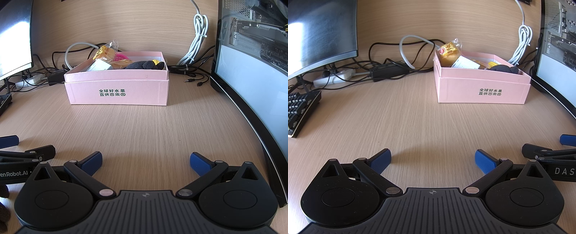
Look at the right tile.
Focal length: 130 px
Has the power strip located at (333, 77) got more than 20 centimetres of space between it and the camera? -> yes
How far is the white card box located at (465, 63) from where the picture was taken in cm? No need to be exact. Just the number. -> 26
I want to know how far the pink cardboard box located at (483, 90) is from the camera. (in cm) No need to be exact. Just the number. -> 24
